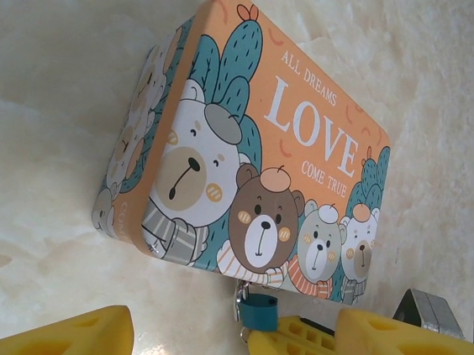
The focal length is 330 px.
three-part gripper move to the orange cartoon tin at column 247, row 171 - Right 0.6 cm, up 1.6 cm, forward 8.1 cm.
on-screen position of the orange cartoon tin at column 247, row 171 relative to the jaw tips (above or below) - Above.
